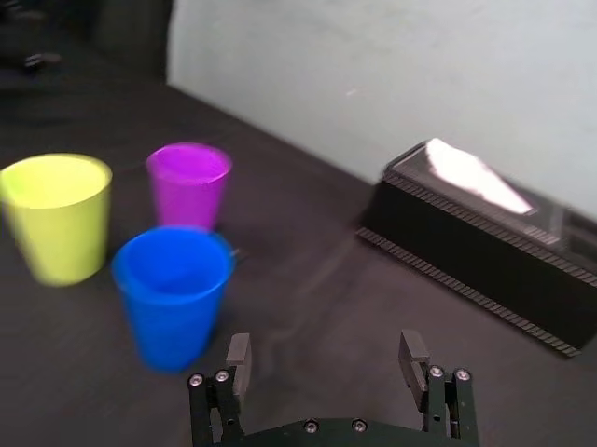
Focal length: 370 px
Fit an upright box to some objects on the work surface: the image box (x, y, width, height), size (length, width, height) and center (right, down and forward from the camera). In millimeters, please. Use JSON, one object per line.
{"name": "blue plastic cup", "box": [113, 227, 121, 145], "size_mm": [65, 63, 81], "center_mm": [-82, 54, 241]}

